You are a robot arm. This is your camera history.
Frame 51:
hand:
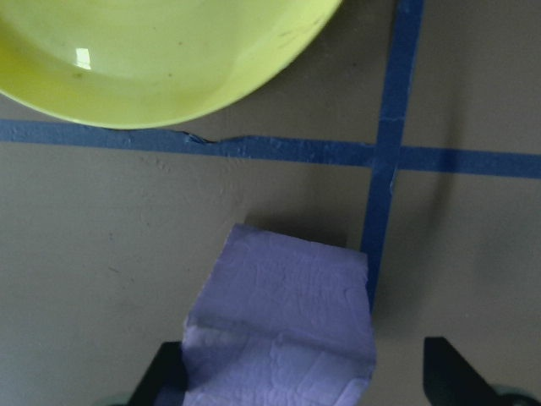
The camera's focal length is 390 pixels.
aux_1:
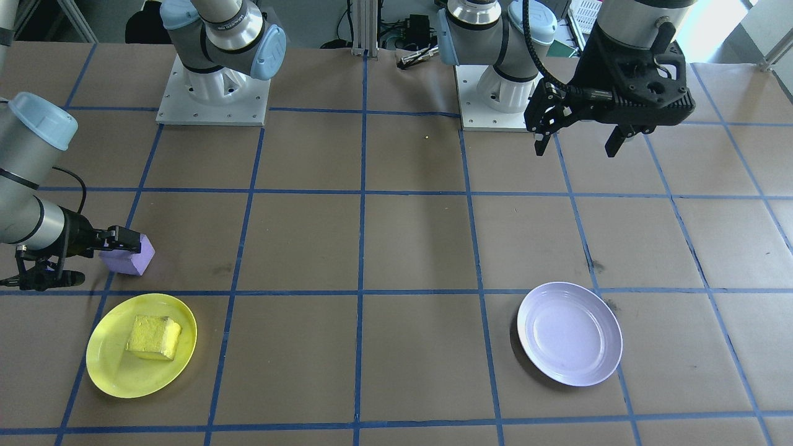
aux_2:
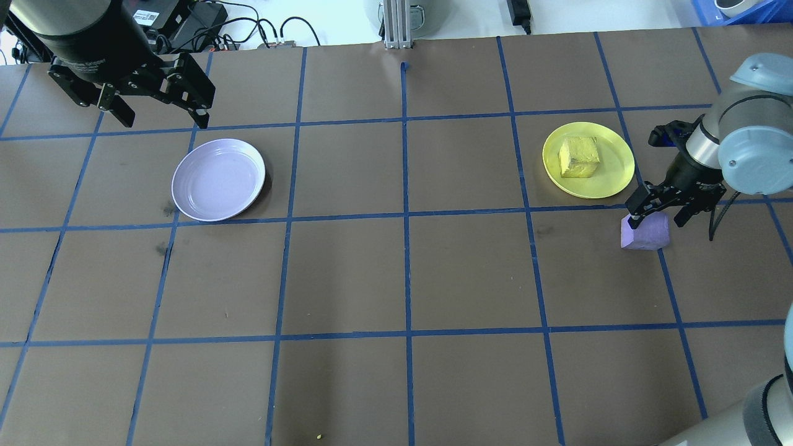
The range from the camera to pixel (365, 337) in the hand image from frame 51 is 12 centimetres.
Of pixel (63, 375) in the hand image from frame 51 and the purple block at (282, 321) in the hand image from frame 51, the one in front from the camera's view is the purple block at (282, 321) in the hand image from frame 51.
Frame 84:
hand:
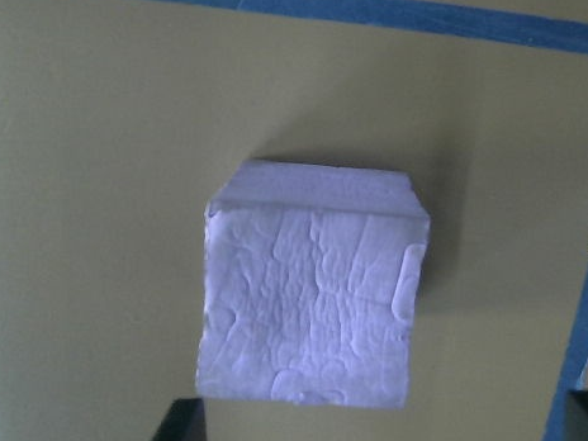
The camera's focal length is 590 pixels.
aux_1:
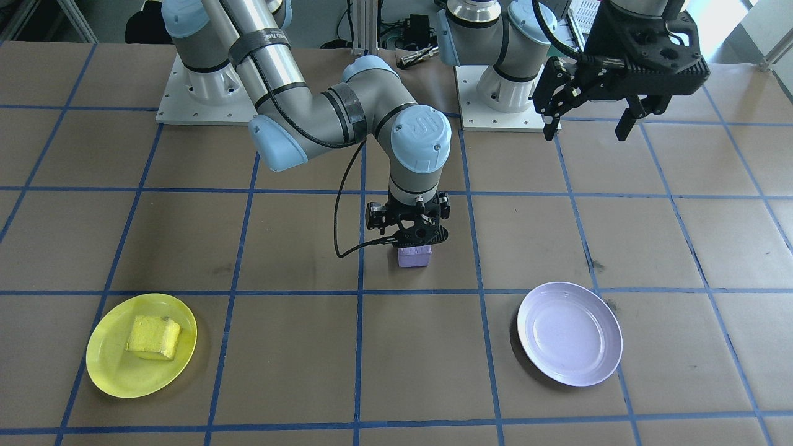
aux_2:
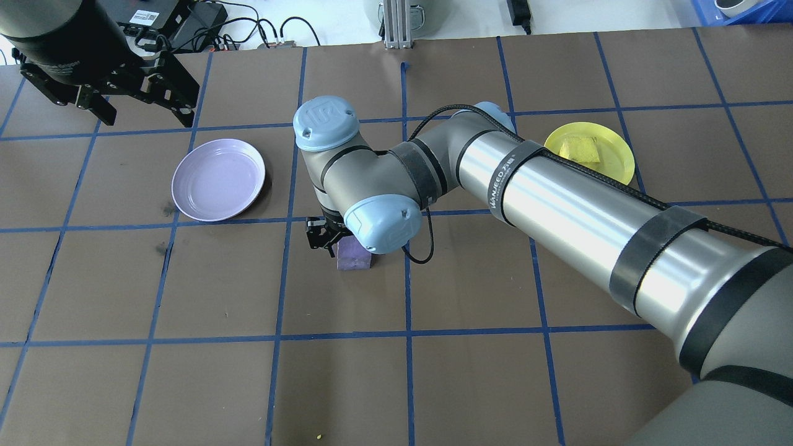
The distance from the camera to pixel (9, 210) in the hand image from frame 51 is 19 centimetres.
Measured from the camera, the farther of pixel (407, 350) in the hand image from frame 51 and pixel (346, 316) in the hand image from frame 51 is pixel (407, 350) in the hand image from frame 51.
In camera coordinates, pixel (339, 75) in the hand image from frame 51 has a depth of 15 centimetres.
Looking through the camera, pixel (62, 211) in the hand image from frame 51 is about 18 centimetres away.
